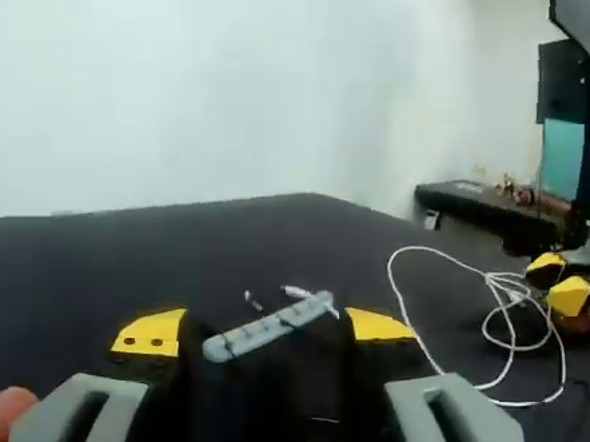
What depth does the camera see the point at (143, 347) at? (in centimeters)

~7.7 centimeters

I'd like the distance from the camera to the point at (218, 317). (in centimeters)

~21.5 centimeters

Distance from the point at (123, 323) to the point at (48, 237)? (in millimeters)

~196 millimeters

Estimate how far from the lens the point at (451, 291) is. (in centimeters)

~29.2 centimeters

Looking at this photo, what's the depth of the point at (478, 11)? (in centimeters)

~123.1 centimeters

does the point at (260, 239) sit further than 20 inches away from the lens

no

